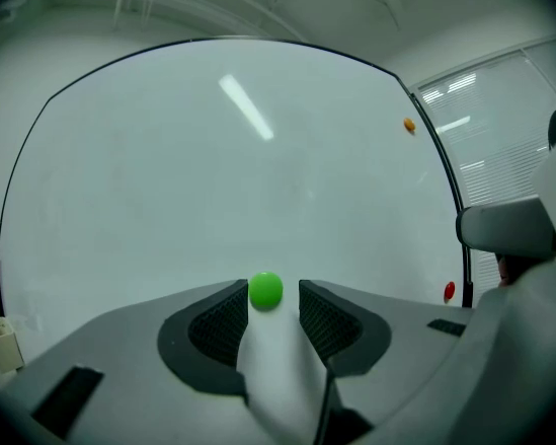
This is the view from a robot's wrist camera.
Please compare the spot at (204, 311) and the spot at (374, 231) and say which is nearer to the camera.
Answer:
spot at (204, 311)
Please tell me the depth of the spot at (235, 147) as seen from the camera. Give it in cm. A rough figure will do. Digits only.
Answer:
15
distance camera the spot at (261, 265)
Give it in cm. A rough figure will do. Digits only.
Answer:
14
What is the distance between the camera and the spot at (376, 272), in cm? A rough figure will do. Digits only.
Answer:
15
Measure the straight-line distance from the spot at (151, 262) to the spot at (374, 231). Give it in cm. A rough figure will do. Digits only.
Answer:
24
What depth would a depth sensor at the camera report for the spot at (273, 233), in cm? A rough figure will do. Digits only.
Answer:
14
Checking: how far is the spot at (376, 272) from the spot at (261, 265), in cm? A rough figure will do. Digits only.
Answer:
13
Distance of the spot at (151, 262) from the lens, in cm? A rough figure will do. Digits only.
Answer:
12
